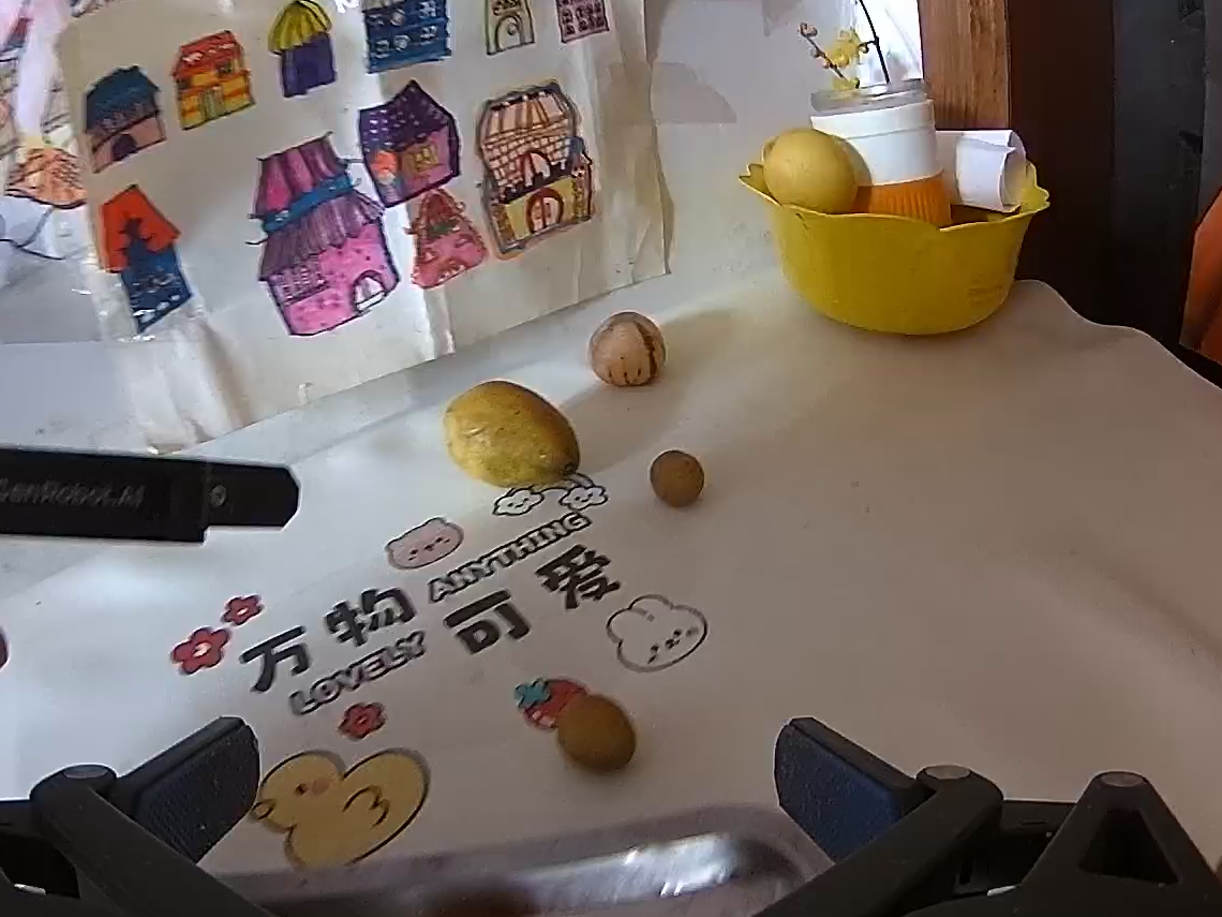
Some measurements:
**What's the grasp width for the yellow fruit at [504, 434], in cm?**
About 6.7 cm

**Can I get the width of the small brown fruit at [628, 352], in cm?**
About 4.6 cm

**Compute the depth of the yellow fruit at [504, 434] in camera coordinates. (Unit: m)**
About 0.399 m

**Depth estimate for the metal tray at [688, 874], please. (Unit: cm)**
About 22.7 cm

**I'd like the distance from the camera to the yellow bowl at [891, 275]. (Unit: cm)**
About 42.8 cm

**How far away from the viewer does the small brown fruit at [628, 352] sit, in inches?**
About 18.6 in

